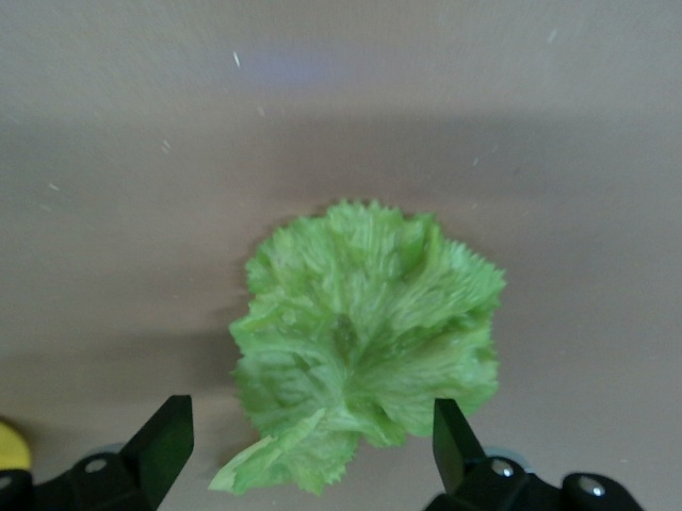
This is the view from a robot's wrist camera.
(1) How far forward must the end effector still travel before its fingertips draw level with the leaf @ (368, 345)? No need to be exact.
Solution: About 2 centimeters, forward only.
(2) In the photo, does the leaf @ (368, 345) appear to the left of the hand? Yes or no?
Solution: No
